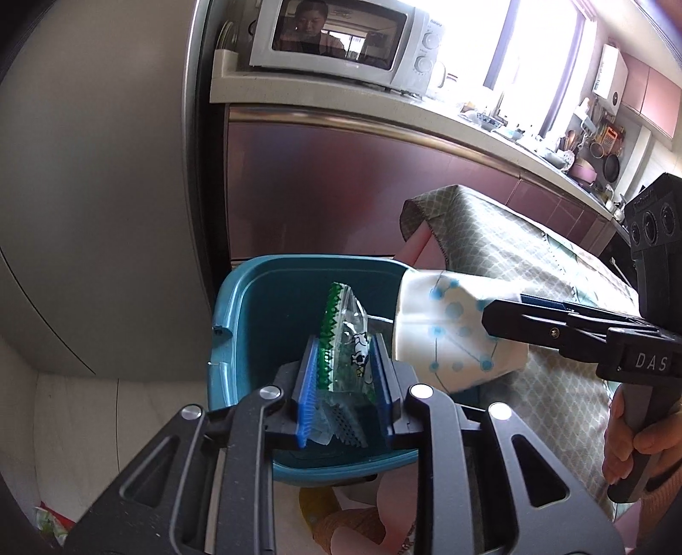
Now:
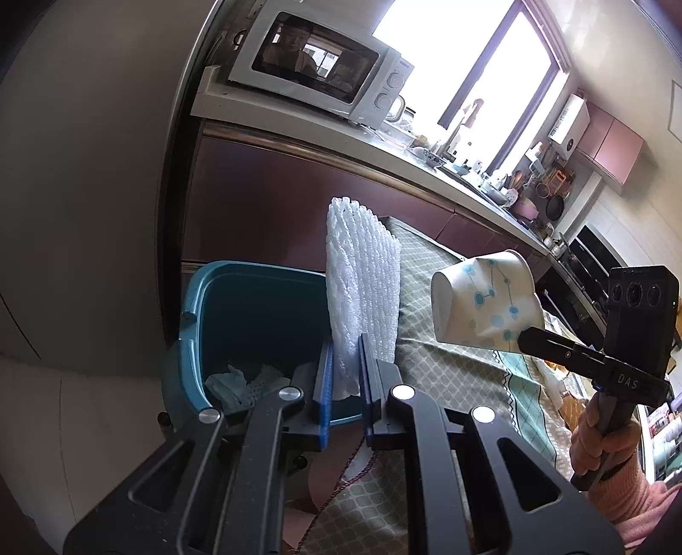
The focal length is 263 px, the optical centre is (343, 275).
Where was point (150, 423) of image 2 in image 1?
hidden
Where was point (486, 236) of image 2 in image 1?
[554, 202]
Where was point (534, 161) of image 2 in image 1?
[584, 119]
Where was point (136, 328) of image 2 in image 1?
[188, 335]
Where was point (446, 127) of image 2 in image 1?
[492, 88]
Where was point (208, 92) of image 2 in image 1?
[225, 75]
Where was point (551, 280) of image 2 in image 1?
[618, 247]
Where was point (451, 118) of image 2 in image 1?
[495, 78]
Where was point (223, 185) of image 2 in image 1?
[263, 172]
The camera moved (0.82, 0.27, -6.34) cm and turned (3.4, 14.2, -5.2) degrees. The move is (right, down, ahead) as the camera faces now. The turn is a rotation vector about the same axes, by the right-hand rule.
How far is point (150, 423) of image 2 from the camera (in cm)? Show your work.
Same point in image 1: hidden, so can't triangulate
Depth by eye ≈ 54.2 cm
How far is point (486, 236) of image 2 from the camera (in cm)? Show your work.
Same point in image 1: (554, 202)
Lens distortion: too large to triangulate
Depth by eye ≈ 94.4 cm
